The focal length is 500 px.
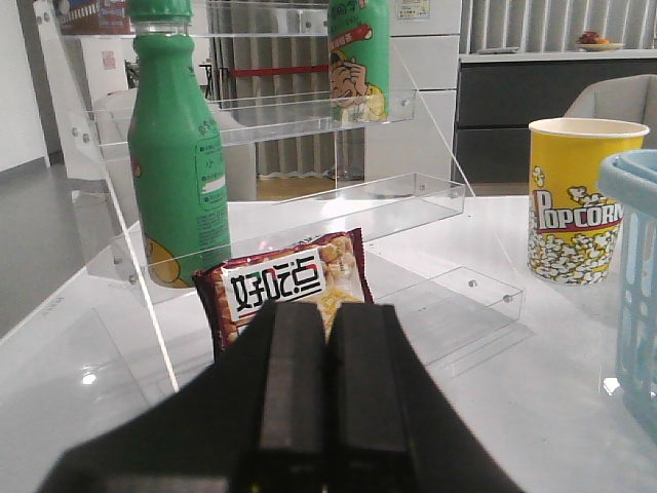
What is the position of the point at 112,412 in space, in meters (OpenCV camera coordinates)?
(-0.173, 0.150, 0.404)

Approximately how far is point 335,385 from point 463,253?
628mm

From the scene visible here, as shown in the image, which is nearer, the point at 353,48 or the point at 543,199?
the point at 353,48

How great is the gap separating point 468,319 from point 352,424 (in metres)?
0.47

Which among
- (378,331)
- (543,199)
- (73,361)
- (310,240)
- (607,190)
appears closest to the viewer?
(378,331)

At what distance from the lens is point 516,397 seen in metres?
0.40

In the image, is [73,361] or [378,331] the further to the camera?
[73,361]

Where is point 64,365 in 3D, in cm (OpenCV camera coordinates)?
(-24.4, 13.0, 46.6)

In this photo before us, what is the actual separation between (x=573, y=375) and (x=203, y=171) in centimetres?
34.6

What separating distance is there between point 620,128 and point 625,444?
36.0 centimetres

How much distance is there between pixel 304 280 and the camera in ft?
1.25

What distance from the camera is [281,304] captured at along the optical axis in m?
0.11

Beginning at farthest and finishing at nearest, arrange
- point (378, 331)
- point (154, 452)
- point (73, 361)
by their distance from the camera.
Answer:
point (73, 361) → point (378, 331) → point (154, 452)

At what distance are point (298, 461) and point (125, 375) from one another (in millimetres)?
430

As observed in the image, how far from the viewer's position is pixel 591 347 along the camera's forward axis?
46.7cm

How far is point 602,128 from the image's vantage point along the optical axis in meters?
0.59

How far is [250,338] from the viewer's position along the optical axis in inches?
3.79

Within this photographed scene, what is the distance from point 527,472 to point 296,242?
22.7 centimetres

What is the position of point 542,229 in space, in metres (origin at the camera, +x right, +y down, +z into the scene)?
(0.245, 0.007, 0.582)

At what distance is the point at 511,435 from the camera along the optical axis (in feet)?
1.20

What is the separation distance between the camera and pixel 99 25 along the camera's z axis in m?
0.43

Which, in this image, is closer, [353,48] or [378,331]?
[378,331]

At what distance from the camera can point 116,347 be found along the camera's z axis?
49.3cm
